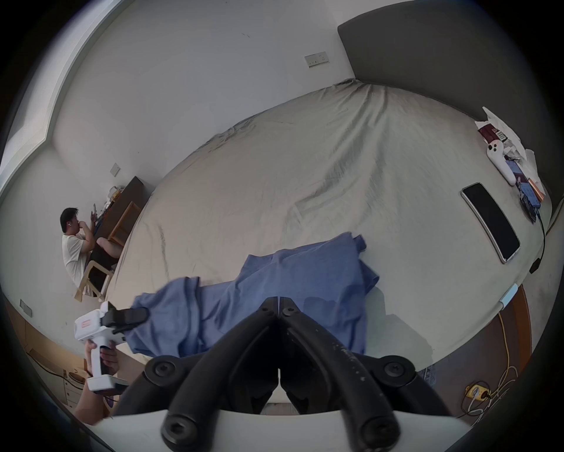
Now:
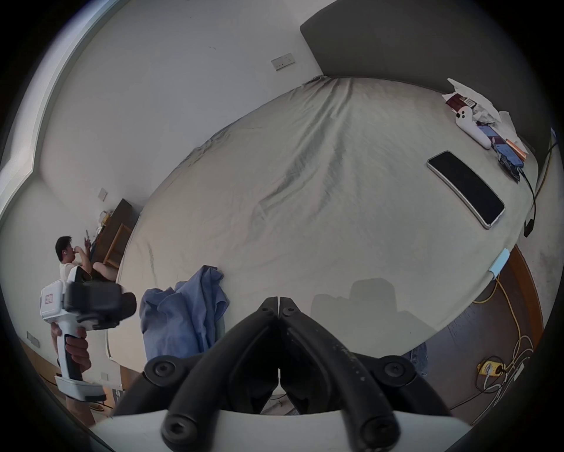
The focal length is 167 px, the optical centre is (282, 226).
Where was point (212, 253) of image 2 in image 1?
[238, 249]
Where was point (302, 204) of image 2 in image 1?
[342, 213]
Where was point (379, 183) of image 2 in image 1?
[418, 204]
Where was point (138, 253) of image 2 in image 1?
[148, 235]
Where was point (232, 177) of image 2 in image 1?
[261, 171]
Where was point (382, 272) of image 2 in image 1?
[416, 293]
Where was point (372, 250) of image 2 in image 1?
[409, 270]
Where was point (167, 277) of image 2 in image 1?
[181, 267]
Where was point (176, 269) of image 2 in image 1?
[192, 261]
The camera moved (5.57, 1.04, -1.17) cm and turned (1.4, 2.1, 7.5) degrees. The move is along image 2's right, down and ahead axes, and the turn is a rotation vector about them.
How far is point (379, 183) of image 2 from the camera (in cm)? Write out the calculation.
Same point in image 1: (418, 204)
Lens distortion: too large to triangulate
Depth by eye ≈ 24.1 cm
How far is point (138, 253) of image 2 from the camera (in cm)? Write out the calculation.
Same point in image 1: (148, 235)
Lens distortion: too large to triangulate
Depth by eye ≈ 61.4 cm
